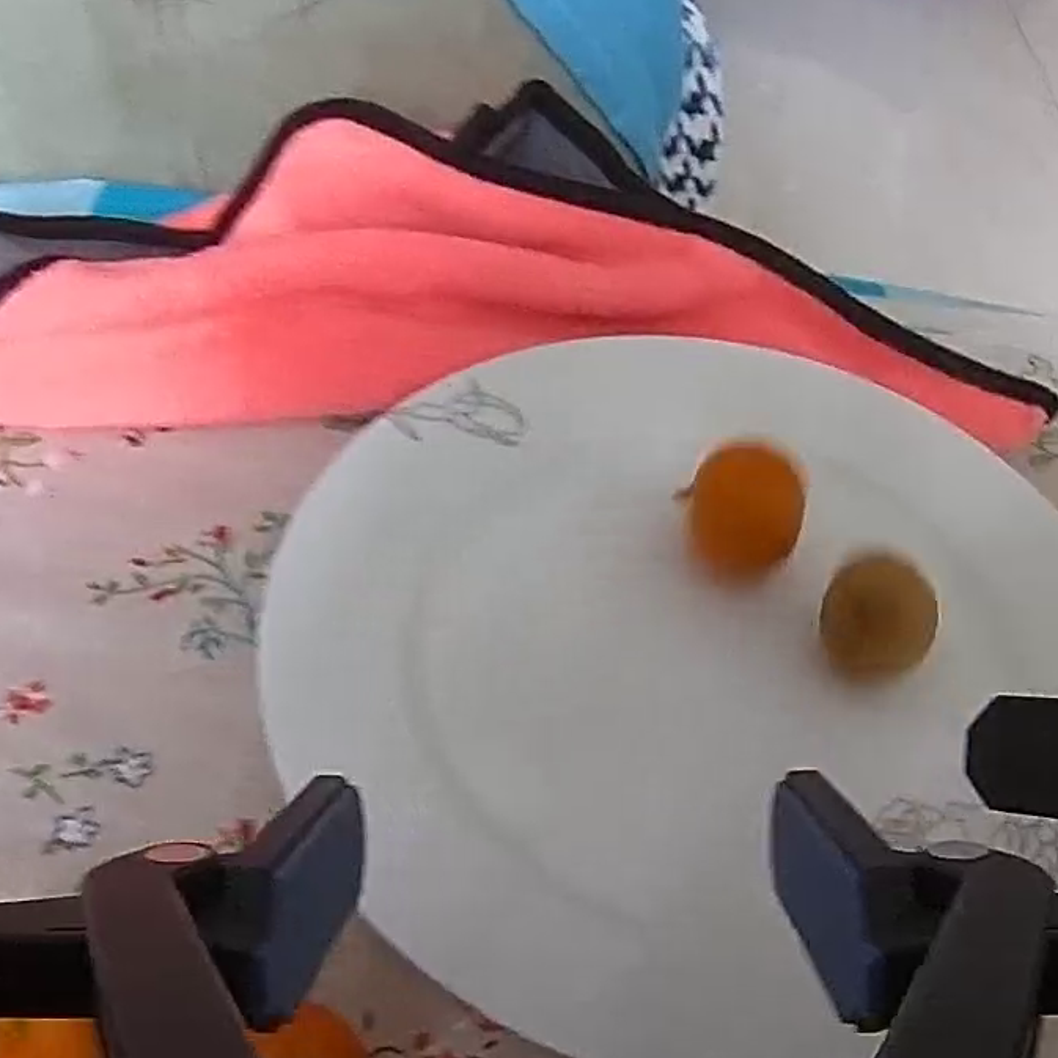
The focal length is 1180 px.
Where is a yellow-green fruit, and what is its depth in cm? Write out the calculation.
Location: (879, 615)
Opposite edges: (879, 551), (879, 683)
Apparent span = 683 - 551 = 132 px
Real span: about 3.0 cm
Depth = focal length * real span / apparent span = 1180 * 3.0 / 132 = 26.8 cm
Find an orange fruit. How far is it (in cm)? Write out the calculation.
Location: (745, 510)
Opposite edges: (744, 440), (744, 584)
Apparent span = 584 - 440 = 144 px
Real span: about 3.5 cm
Depth = focal length * real span / apparent span = 1180 * 3.5 / 144 = 28.7 cm
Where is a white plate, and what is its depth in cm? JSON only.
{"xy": [541, 738], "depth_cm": 24.2}
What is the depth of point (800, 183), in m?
1.099
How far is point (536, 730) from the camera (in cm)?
24.4
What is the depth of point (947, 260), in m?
1.046
